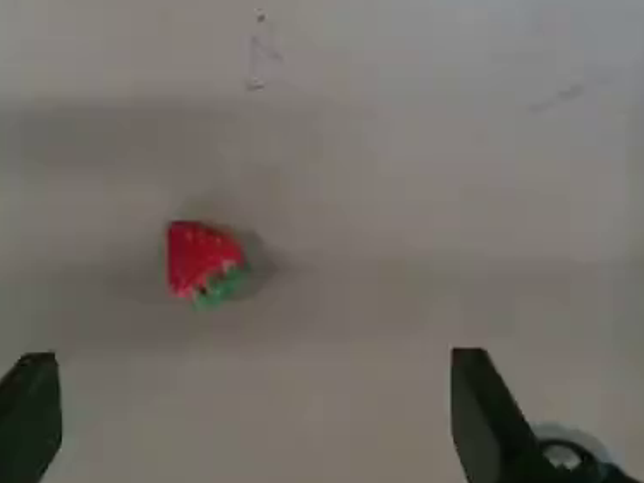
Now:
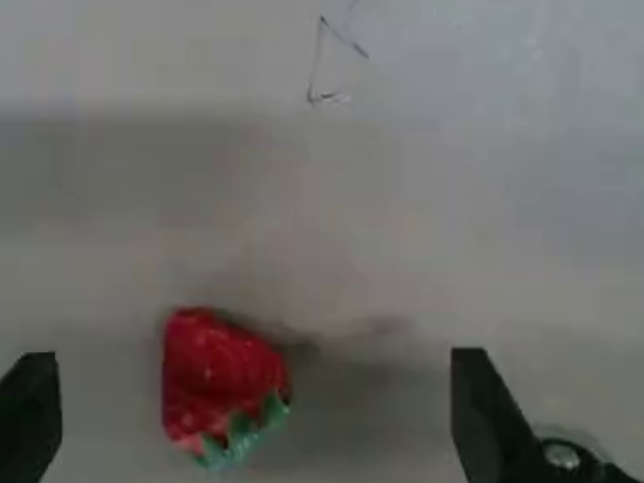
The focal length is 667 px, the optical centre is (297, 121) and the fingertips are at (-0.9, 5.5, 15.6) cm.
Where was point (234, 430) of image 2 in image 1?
[211, 286]
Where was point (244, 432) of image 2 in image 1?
[217, 286]
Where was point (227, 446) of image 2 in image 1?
[207, 294]
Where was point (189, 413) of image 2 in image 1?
[184, 276]
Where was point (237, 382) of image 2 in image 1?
[212, 257]
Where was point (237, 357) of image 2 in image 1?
[211, 241]
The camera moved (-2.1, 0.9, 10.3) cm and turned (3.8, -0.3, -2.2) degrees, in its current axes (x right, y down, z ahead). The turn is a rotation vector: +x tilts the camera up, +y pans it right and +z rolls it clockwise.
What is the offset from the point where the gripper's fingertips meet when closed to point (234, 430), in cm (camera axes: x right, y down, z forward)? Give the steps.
Match in image 1: (211, 286)
Lens distortion: small
Without the rotation = (211, 286) rotated by (-3.8, 0.3, 2.2) degrees = (206, 330)
Disparity in y = 330 - 430 = -100 px
Pixels from centre = 330 - 121 = 209 px
Depth = (focal length * move down - pixels from centre * move ahead) / disparity = (667 * 0.9 - 209 * 10.3) / (-100) = (600.3 - 2152.7) / (-100) = -1552.4 / (-100) = 15.5 cm
Right of the camera = (x - centre x) * depth / focal length = (234 - 297) * 15.5 / 667 = -1.5 cm
Down from the camera = (y - centre y) * depth / focal length = (430 - 121) * 15.5 / 667 = 7.2 cm
From the fingertips = (right, down, depth) - fingertips = (-1.5, 7.2, 15.5) - (-0.9, 5.5, 15.6) = (-0.6, 1.7, -0.1) cm
Between the fingers? maybe
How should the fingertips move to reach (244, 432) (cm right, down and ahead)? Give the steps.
Match in image 1: (217, 286)
Lens distortion: small
Without the rotation = (217, 286) rotated by (-3.8, 0.3, 2.2) degrees = (212, 330)
Disparity in y = 330 - 432 = -102 px
Pixels from centre = 330 - 121 = 209 px
Depth = (focal length * move down - pixels from centre * move ahead) / disparity = (667 * 0.9 - 209 * 10.3) / (-102) = (600.3 - 2152.7) / (-102) = -1552.4 / (-102) = 15.2 cm
Right of the camera = (x - centre x) * depth / focal length = (244 - 297) * 15.2 / 667 = -1.2 cm
Down from the camera = (y - centre y) * depth / focal length = (432 - 121) * 15.2 / 667 = 7.1 cm
From the fingertips = (right, down, depth) - fingertips = (-1.2, 7.1, 15.2) - (-0.9, 5.5, 15.6) = (-0.3, 1.6, -0.4) cm
Between the fingers? maybe
